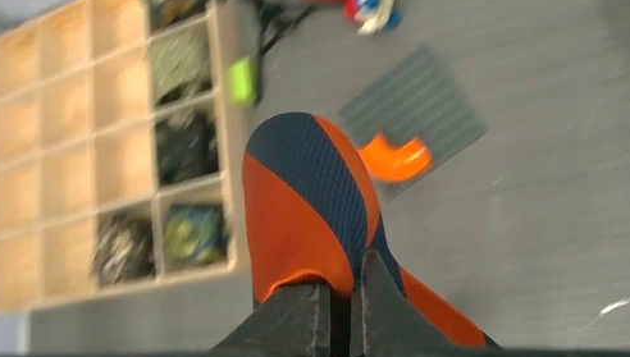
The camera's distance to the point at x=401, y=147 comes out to 60.0 cm.
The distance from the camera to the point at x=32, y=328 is 86.5 cm.
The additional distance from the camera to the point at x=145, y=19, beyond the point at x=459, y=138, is 19.9 cm.
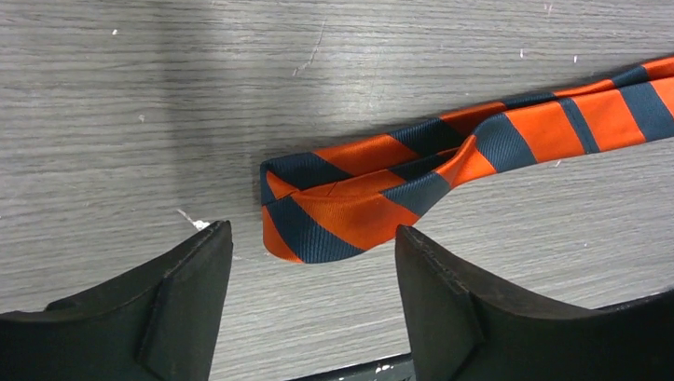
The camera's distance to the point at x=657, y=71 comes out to 22.2 cm.
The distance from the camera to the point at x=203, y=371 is 11.3 cm.
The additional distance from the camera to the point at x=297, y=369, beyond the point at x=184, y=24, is 8.3 cm.
